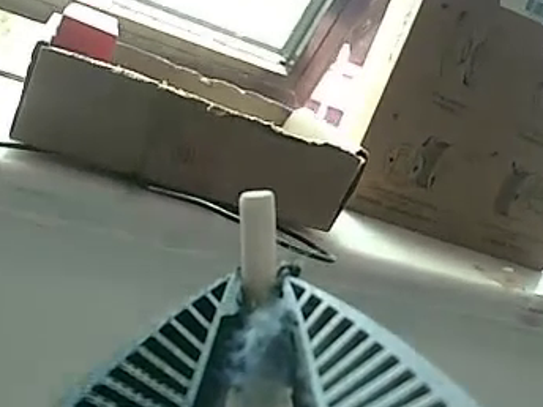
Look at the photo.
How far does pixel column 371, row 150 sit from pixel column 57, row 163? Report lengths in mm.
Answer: ~231 millimeters
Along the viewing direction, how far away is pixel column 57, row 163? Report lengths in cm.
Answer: ~37.0 centimeters
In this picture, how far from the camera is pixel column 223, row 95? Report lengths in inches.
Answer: ~19.9 inches
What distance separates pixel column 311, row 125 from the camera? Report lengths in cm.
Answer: ~47.1 centimeters
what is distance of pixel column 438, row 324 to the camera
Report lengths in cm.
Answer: ~50.0 centimeters
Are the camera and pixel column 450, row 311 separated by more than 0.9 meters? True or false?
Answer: false
